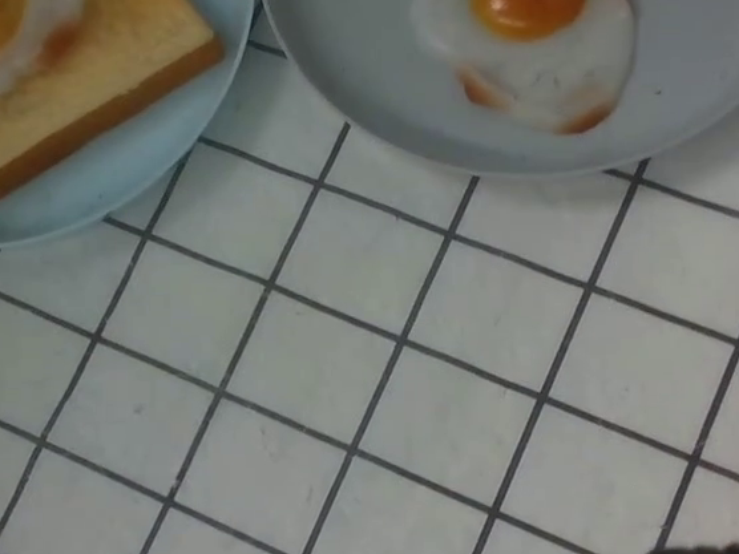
Looking through the camera, point 73,77 is about 41.4cm away.
The distance between the lens and point 433,218 is 41.1cm.
The z-distance from the camera to point 618,223 is 40.7cm.
Looking through the camera, point 391,306 is about 40.2cm away.
